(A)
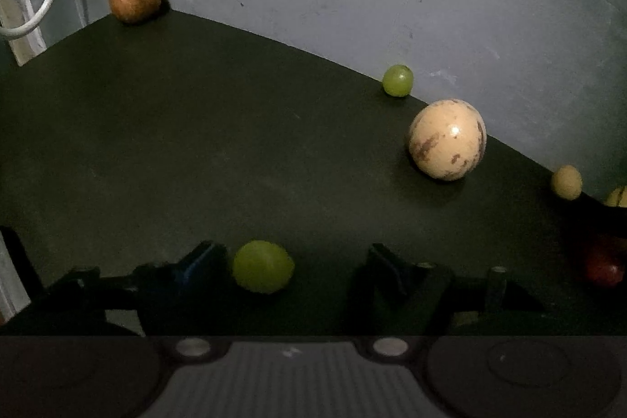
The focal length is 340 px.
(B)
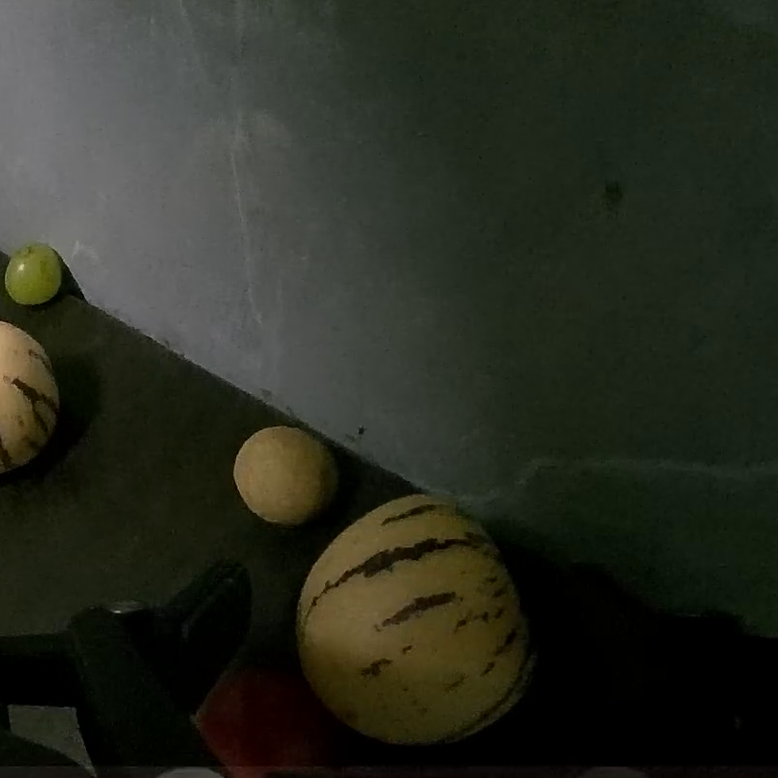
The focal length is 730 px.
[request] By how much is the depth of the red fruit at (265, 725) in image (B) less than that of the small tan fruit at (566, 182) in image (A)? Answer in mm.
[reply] 42 millimetres
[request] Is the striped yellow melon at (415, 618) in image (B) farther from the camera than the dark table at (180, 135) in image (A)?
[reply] nope
